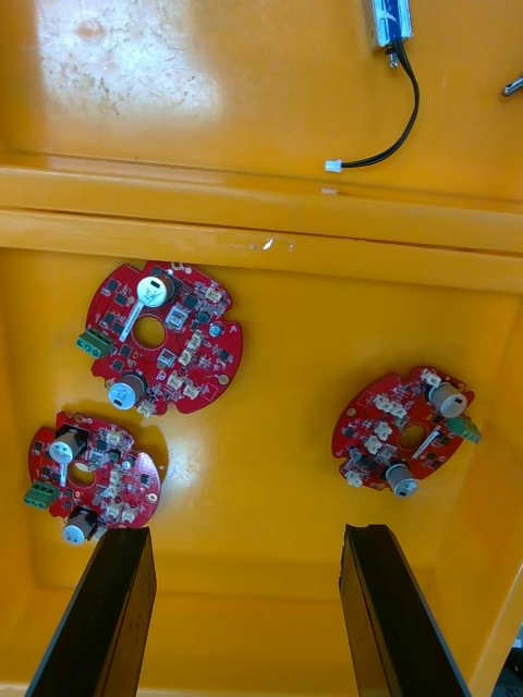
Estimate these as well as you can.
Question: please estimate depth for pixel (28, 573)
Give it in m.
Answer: 0.312

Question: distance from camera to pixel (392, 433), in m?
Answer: 0.264

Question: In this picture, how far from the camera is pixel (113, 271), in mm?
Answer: 234

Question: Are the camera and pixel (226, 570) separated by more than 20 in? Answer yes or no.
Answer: No

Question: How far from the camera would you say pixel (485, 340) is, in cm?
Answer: 25.5

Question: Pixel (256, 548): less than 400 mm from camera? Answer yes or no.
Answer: Yes

